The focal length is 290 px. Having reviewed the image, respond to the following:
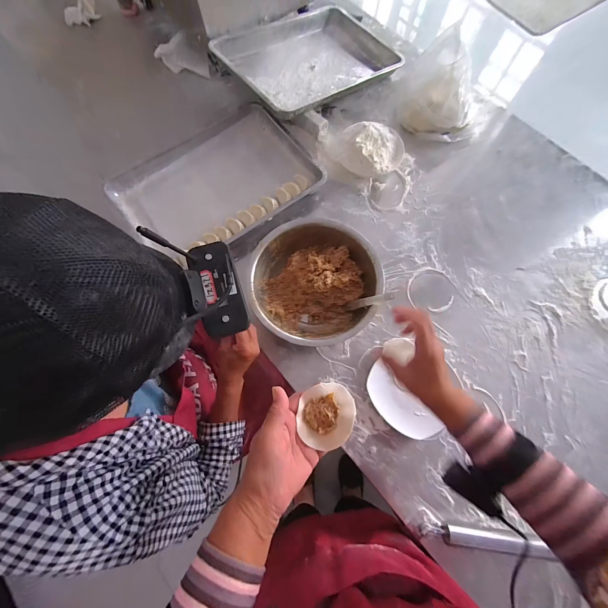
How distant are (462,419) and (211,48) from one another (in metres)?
1.025

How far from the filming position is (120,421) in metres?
0.352

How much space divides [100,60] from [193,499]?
1.241m

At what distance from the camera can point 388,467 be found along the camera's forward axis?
575 millimetres

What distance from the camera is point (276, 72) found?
0.824 meters

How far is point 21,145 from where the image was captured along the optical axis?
1703 mm

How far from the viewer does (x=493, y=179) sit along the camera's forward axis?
0.803 m

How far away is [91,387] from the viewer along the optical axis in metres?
0.198

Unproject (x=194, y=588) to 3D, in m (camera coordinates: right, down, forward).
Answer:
(-0.097, 0.252, 0.253)

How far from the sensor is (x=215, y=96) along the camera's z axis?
2.878 feet

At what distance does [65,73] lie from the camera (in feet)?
2.795

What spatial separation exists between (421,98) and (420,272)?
49.0cm

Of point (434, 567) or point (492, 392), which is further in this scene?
point (492, 392)

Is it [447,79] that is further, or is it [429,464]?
[447,79]

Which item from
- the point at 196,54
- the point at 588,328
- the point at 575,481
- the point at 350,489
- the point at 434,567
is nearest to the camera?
the point at 575,481

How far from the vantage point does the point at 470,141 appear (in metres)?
0.833

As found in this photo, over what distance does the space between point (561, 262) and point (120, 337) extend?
36.87 inches

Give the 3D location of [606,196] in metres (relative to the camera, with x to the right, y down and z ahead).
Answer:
(0.815, -0.290, 0.771)

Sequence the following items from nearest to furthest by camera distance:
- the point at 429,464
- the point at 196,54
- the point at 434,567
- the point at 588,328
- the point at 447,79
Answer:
the point at 434,567 < the point at 429,464 < the point at 588,328 < the point at 447,79 < the point at 196,54

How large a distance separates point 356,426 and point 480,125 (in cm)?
90.7

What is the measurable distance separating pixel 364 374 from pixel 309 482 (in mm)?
744

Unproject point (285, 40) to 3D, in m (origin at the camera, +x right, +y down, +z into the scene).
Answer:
(-0.058, -0.811, 0.883)

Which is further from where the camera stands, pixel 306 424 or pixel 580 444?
pixel 580 444
